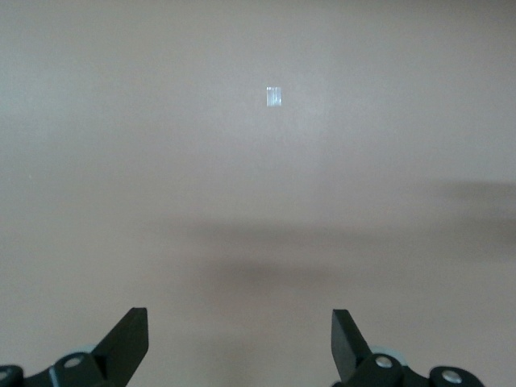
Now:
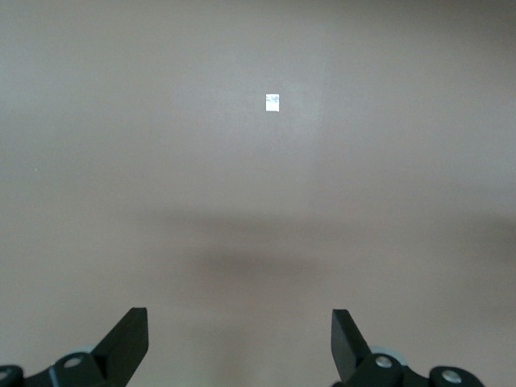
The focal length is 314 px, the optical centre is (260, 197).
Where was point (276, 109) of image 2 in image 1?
[278, 103]
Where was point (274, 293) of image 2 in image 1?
[281, 305]
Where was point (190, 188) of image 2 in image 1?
[188, 191]
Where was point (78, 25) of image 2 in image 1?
[69, 23]
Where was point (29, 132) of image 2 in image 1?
[22, 137]
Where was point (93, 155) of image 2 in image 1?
[86, 159]
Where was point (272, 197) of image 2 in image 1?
[276, 200]
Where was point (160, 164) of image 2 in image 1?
[155, 166]
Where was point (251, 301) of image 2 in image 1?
[256, 315]
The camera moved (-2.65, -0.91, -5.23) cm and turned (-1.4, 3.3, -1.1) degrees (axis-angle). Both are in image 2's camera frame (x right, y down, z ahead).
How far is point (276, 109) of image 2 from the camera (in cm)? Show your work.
Same point in image 1: (278, 103)
Lens distortion: small
Corrected for the turn = (278, 103) rotated by (1.4, -3.3, 1.1) degrees = (262, 95)
Disparity in x = 262 - 276 = -14 px
Pixels from centre = 262 - 260 = 2 px
Depth = (focal length * move right - pixels from centre * move ahead) / disparity = (314 * (-2.65) - 2 * (-5.23)) / (-14) = (-832.1 - (-10.46)) / (-14) = -821.64 / (-14) = 58.7 cm
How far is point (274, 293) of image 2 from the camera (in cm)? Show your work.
Same point in image 1: (281, 305)
Lens distortion: small
Corrected for the turn = (281, 305) rotated by (1.4, -3.3, 1.1) degrees = (261, 296)
Disparity in x = 261 - 274 = -13 px
Pixels from centre = 261 - 260 = 1 px
Depth = (focal length * move right - pixels from centre * move ahead) / disparity = (314 * (-2.65) - 1 * (-5.23)) / (-13) = (-832.1 - (-5.23)) / (-13) = -826.87 / (-13) = 63.6 cm
